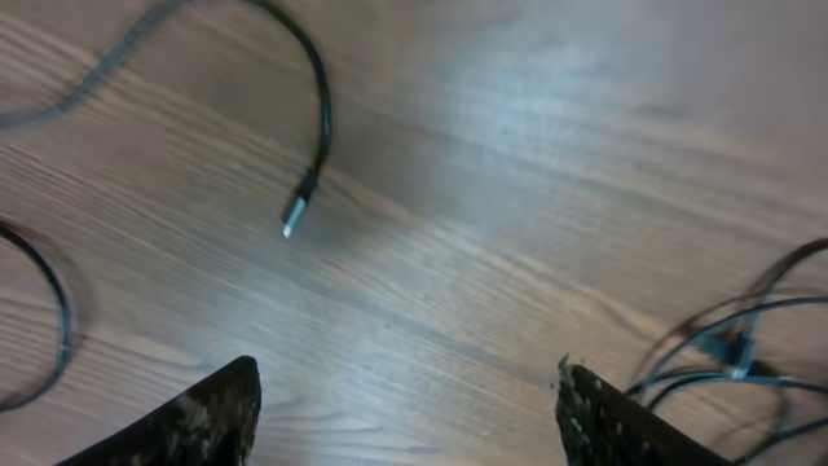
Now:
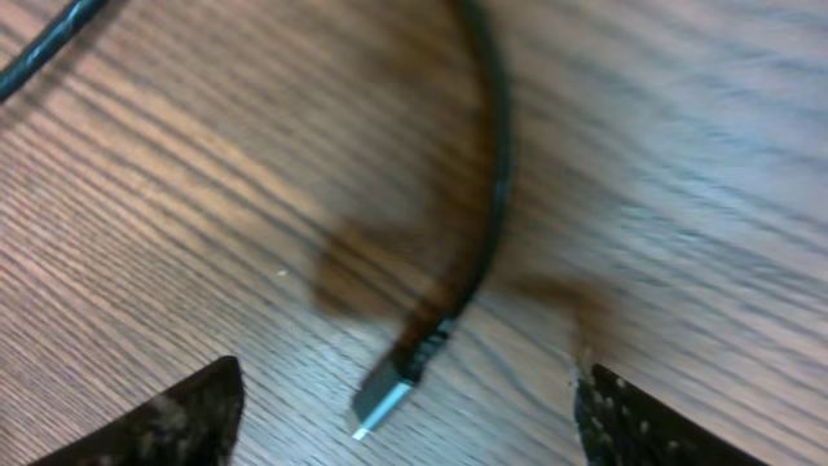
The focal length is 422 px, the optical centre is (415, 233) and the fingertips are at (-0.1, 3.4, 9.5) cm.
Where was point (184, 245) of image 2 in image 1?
[185, 159]
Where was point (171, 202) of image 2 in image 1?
[176, 138]
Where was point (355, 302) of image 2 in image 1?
[274, 174]
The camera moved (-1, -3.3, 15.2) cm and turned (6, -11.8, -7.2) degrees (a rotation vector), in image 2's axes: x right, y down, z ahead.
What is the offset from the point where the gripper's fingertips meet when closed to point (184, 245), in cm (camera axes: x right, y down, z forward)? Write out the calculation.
In image 1: (185, 159)
Lens distortion: small
With the camera's turn undone = (185, 159) rotated by (-6, 11.8, 7.2) degrees = (297, 188)
Parallax in x = 297 - 184 = 113 px
Pixels from centre = 297 - 415 = -118 px
Depth = (focal length * move right - pixels from centre * move ahead) / parallax = (422 * (-1) - (-118) * 15.2) / 113 = (-422 - (-1793.6)) / 113 = 1371.6 / 113 = 12.1 cm
Right of the camera = (x - centre x) * depth / focal length = (184 - 415) * 12.1 / 422 = -6.6 cm
Down from the camera = (y - centre y) * depth / focal length = (245 - 233) * 12.1 / 422 = 0.3 cm
From the fingertips = (right, down, depth) - fingertips = (-6.6, 0.3, 12.1) - (-0.1, 3.4, 9.5) = (-6.5, -3.1, 2.6) cm
Between the fingers? no
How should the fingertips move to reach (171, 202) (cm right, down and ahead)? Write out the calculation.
In image 1: (176, 138)
Lens distortion: small
With the camera's turn undone = (176, 138) rotated by (-6, 11.8, 7.2) degrees = (293, 169)
Parallax in x = 293 - 171 = 122 px
Pixels from centre = 293 - 415 = -122 px
Depth = (focal length * move right - pixels from centre * move ahead) / parallax = (422 * (-1) - (-122) * 15.2) / 122 = (-422 - (-1854.4)) / 122 = 1432.4 / 122 = 11.7 cm
Right of the camera = (x - centre x) * depth / focal length = (171 - 415) * 11.7 / 422 = -6.8 cm
Down from the camera = (y - centre y) * depth / focal length = (202 - 233) * 11.7 / 422 = -0.9 cm
From the fingertips = (right, down, depth) - fingertips = (-6.8, -0.9, 11.7) - (-0.1, 3.4, 9.5) = (-6.7, -4.3, 2.2) cm
Between the fingers? no
